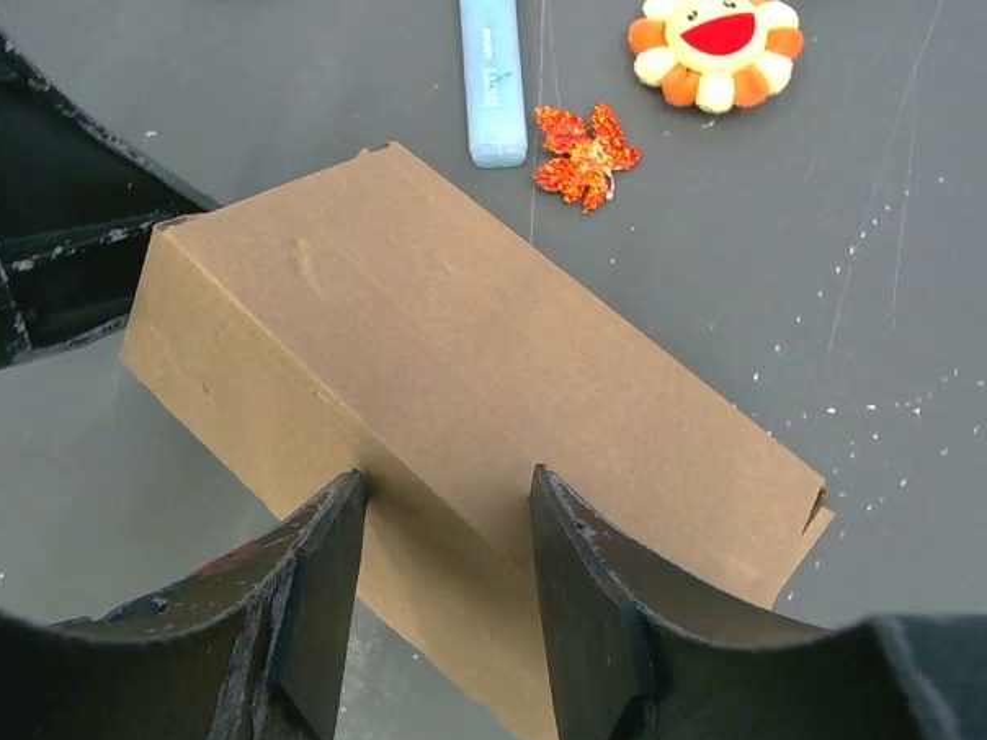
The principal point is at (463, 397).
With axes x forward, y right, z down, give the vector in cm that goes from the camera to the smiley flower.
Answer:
25.4, 10.3, -13.7
